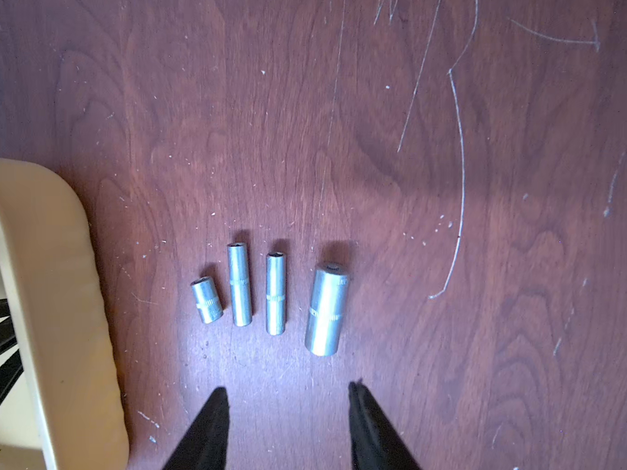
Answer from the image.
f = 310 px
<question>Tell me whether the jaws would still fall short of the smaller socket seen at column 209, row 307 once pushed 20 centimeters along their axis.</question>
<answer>no</answer>
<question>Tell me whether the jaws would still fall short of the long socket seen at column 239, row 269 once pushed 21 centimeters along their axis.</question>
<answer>no</answer>
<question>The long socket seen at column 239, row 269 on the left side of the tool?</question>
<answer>yes</answer>
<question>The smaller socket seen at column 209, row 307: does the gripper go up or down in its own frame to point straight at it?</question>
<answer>down</answer>
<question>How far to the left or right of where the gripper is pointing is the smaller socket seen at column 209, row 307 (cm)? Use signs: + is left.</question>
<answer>5.2</answer>
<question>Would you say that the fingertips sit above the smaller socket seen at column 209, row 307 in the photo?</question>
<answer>no</answer>
